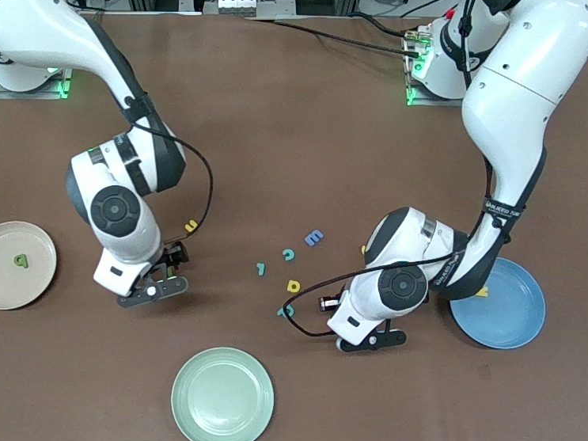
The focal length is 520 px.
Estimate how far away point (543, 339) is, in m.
1.06
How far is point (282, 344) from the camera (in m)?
1.07
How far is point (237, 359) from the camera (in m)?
1.05
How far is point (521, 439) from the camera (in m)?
1.01
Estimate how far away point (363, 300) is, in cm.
78.1
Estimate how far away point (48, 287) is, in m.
1.10
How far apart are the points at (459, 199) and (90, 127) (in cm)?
87.7
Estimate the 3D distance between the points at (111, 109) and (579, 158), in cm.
111.6
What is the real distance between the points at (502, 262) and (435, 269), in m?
0.43
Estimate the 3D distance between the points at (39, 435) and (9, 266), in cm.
36.3
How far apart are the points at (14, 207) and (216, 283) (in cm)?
49.3
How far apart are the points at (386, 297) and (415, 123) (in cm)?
68.3
